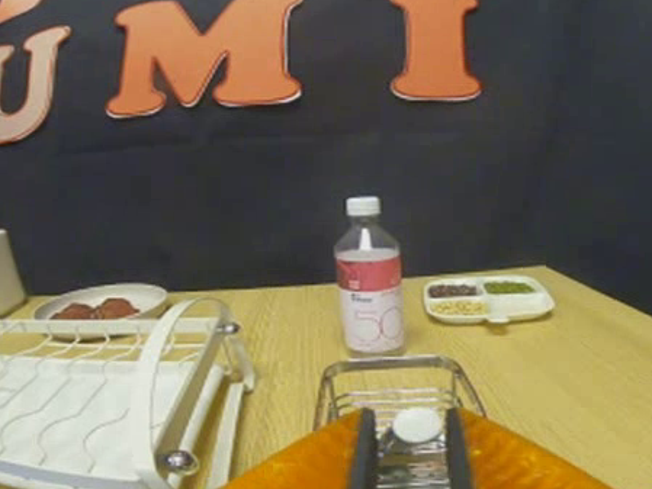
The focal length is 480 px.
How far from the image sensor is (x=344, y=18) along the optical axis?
2.208 ft

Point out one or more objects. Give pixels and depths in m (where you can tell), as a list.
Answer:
- clear bottle [369, 279]
- white wire dish rack [35, 401]
- white divided tray [487, 299]: 0.546 m
- small wire basket [397, 382]

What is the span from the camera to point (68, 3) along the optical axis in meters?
0.679

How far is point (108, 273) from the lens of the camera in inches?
29.03

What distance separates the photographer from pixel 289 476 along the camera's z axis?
10.1 centimetres

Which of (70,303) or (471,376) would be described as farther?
(70,303)

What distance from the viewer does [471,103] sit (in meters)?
0.694

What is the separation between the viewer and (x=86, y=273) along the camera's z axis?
0.737 metres

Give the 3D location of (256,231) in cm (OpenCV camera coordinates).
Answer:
(-10.8, -2.3, 72.5)

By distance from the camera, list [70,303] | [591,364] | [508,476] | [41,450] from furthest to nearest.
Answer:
[70,303], [591,364], [41,450], [508,476]

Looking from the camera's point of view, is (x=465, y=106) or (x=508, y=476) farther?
(x=465, y=106)

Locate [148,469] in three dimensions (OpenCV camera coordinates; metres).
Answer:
(-0.073, 0.098, 0.157)

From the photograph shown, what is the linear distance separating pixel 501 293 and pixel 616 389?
25.3cm

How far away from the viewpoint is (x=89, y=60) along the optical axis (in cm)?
68.2

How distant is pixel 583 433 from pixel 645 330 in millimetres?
235

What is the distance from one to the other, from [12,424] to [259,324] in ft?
1.068

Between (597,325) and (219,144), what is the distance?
0.592 m

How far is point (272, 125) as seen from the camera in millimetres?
697
